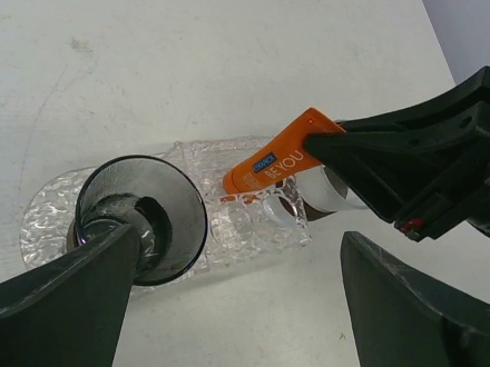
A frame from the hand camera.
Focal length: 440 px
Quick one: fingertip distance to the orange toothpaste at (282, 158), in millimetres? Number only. 179
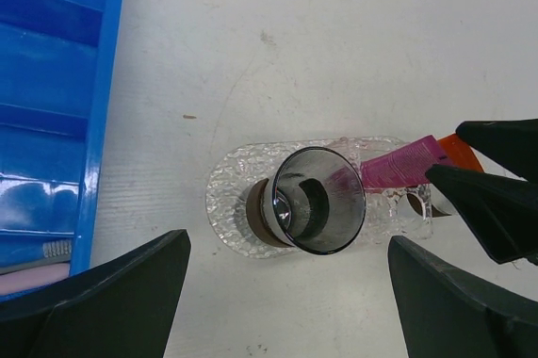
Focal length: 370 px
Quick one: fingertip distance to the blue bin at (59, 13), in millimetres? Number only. 265
